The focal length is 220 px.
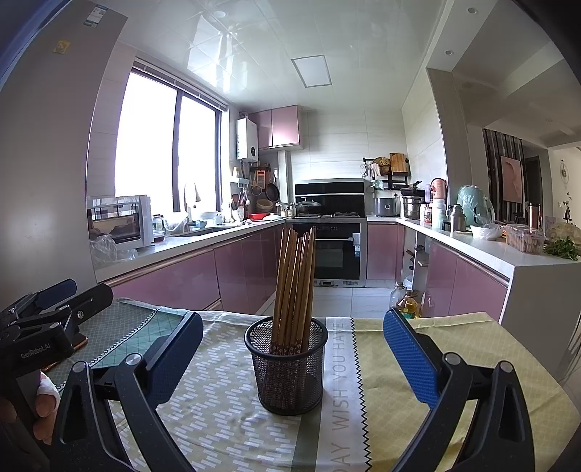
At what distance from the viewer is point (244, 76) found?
5.325ft

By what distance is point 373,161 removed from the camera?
2.501m

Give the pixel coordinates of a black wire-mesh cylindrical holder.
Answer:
(287, 370)

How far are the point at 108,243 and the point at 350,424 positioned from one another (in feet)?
2.643

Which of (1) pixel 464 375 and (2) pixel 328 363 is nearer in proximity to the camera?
(1) pixel 464 375

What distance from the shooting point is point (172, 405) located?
7.98 inches

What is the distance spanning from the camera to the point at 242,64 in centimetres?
141.8

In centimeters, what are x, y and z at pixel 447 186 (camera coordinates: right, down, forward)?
(120.4, -50.1, 137.2)

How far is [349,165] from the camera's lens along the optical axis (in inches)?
104.37

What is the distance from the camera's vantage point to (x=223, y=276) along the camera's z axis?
1.291 meters

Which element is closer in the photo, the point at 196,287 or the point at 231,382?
the point at 231,382

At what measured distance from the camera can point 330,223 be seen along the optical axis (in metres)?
2.345

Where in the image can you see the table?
[453,349]

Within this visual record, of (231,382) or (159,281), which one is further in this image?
(159,281)

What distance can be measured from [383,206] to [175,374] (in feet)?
8.271

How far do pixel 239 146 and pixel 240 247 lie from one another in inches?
58.67

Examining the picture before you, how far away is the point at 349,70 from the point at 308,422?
7.849ft

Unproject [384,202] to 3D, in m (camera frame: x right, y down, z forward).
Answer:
(1.025, -0.540, 2.288)

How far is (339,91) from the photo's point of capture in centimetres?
200.3
